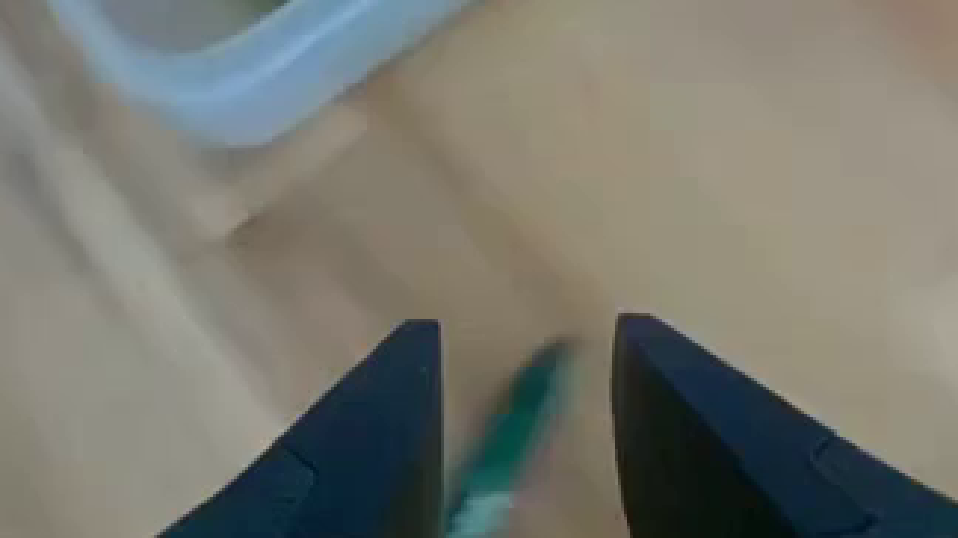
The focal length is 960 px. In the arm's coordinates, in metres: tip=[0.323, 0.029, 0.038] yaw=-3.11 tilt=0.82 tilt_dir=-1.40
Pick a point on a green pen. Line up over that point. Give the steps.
Green pen: at (486, 471)
Where the gripper would land: (548, 448)
Gap right in the picture ~ -0.011 m
Gap up in the picture ~ -0.005 m
Picture right, in the arm's axes = (cos(yaw), sin(yaw)) = (cos(-3.11), sin(-3.11)) = (-1.000, -0.032)
Picture up, in the arm's axes = (-sin(yaw), cos(yaw)) = (0.032, -1.000)
Move = gap right * picture right + gap up * picture up = -0.011 * (-1.000, -0.032) + (-0.005) * (0.032, -1.000) = (0.011, 0.005) m
Goal = tip + move = (0.323, 0.029) + (0.011, 0.005) = (0.334, 0.034) m
Distance to move = sqrt(0.011**2 + 0.005**2) = 0.012 m
Lined up to begin with (within 0.02 m)? 0.012 < 0.02, so yes
